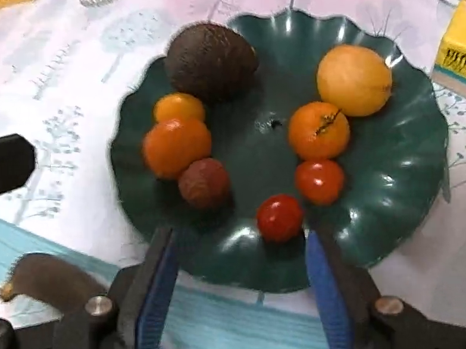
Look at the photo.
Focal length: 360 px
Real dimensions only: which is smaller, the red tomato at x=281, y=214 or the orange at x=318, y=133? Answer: The red tomato.
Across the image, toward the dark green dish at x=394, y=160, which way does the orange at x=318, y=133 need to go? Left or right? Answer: Right.
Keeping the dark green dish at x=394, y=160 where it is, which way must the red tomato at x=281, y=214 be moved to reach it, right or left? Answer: Right.
